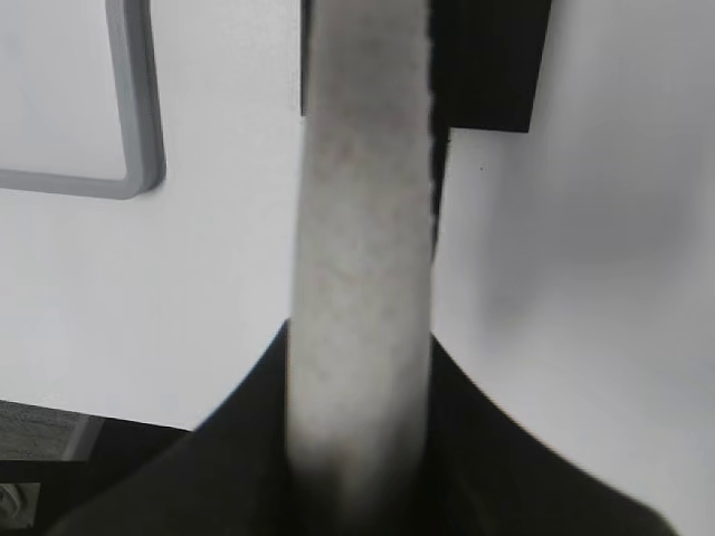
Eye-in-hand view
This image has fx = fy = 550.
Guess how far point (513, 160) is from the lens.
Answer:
19.4 centimeters.
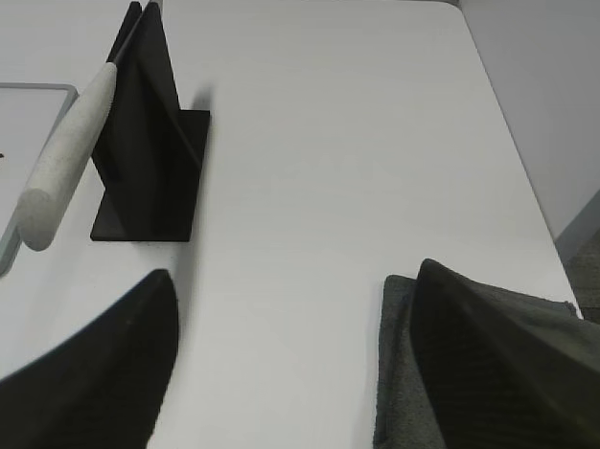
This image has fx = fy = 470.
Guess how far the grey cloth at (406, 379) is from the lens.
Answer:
31.1 centimeters.
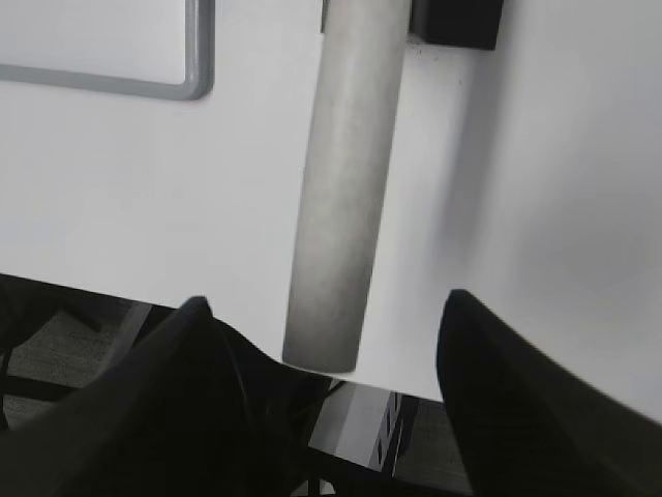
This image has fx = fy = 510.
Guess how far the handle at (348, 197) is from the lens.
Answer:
10.8 centimeters.
